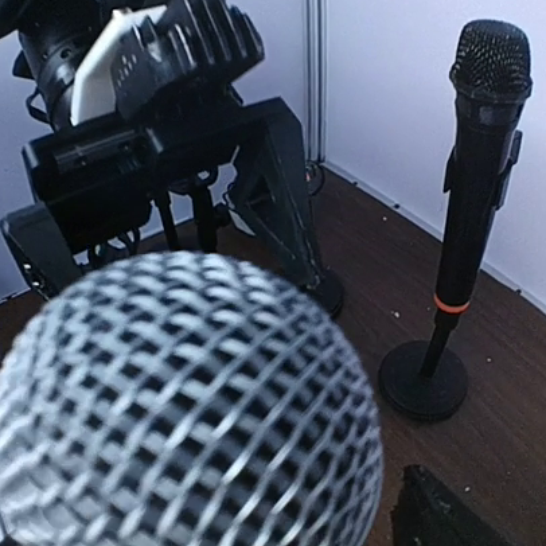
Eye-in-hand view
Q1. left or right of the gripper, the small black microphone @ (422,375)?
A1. Right

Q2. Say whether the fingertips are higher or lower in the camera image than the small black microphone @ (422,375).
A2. Lower

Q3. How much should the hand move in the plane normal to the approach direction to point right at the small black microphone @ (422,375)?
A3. 0.201 meters right and 0.235 meters down

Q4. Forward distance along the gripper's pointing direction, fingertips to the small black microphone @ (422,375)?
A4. Roughly 0.320 meters

